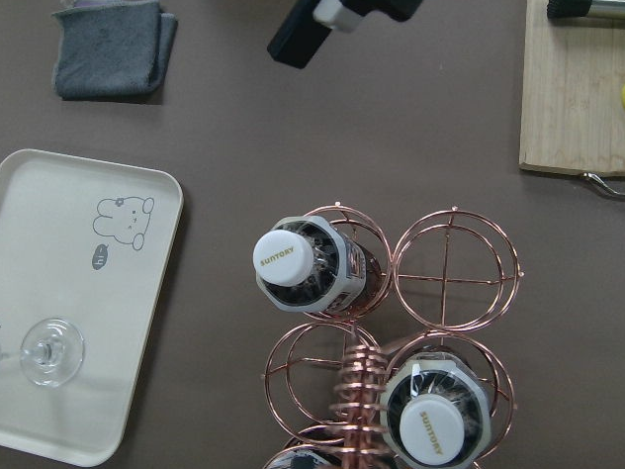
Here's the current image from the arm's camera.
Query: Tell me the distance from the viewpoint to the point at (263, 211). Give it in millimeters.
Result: 493
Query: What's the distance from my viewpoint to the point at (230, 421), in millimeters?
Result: 452
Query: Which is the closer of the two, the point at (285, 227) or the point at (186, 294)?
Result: point at (285, 227)
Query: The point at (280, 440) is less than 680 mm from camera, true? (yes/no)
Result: Yes
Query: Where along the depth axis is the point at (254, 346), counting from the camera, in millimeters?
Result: 465
